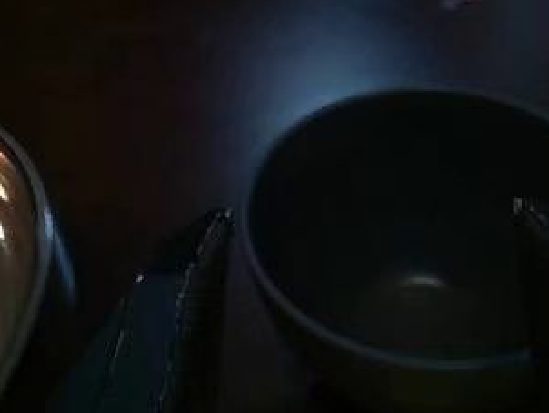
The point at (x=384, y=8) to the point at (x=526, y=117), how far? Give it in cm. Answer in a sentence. The 3D distance between the point at (x=384, y=8) and the point at (x=526, y=117) comes to 19.5 centimetres.
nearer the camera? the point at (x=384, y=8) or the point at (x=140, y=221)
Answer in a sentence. In this photo, of the point at (x=384, y=8) and the point at (x=140, y=221), the one closer to the camera is the point at (x=140, y=221).
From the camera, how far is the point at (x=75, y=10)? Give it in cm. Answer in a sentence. The point at (x=75, y=10) has a depth from the camera of 41.3 centimetres.
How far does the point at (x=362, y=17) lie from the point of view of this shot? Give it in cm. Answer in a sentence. The camera's distance to the point at (x=362, y=17) comes out to 37.8 centimetres.
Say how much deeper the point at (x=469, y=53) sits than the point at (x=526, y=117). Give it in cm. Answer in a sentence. The depth of the point at (x=469, y=53) exceeds that of the point at (x=526, y=117) by 13.8 centimetres.
